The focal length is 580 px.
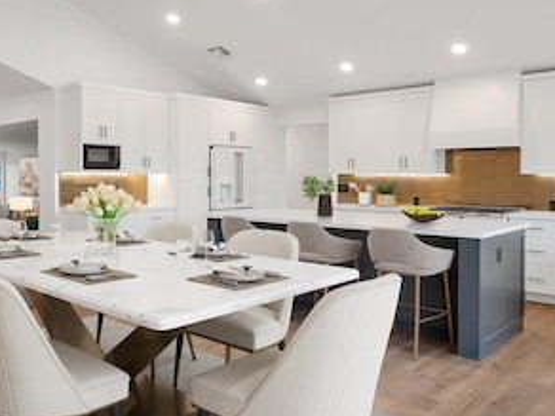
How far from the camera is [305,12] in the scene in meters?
5.59

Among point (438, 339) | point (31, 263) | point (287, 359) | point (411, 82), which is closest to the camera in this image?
point (287, 359)

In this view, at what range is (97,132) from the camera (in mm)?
6240

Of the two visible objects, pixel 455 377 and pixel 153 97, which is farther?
pixel 153 97

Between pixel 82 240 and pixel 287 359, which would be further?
pixel 82 240

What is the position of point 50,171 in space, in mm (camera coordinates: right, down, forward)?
(-2605, -416, 6428)

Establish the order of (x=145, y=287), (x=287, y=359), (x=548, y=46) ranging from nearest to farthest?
(x=287, y=359), (x=145, y=287), (x=548, y=46)

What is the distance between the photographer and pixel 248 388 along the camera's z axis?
6.70 feet

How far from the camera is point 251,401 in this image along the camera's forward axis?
192 centimetres

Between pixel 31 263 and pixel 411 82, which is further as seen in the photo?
pixel 411 82

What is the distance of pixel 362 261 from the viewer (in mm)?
4644

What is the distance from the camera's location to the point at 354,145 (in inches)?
286

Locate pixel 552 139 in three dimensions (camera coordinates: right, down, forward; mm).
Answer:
(2659, -677, 5832)

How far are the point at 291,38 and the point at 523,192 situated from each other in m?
2.96

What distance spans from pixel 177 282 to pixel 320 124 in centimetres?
613

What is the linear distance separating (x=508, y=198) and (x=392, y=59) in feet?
6.42

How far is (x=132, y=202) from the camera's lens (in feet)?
10.3

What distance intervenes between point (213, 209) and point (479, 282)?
4236 millimetres

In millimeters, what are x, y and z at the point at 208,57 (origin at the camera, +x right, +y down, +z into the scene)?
(-861, -1836, 6949)

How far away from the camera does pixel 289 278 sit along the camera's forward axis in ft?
8.04

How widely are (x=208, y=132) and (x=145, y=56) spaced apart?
48.7 inches

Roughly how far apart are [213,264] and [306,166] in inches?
233

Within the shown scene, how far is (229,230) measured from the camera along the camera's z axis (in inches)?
188
